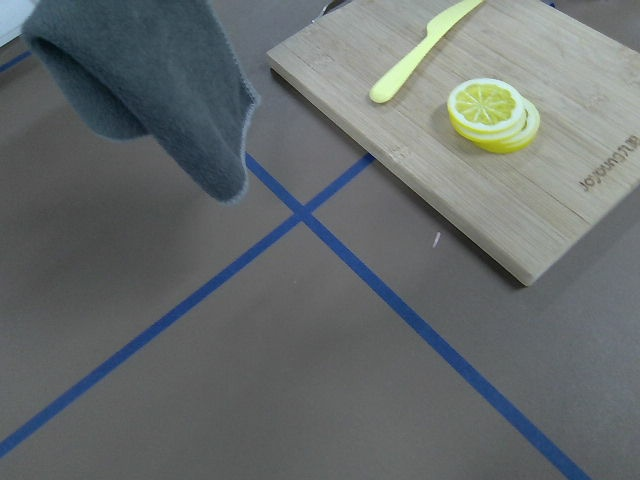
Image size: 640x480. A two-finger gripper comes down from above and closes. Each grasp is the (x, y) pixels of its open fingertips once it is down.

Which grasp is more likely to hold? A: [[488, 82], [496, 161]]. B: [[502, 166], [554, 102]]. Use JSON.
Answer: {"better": "A", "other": "slips"}

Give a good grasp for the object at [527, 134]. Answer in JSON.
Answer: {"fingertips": [[437, 109], [546, 131]]}

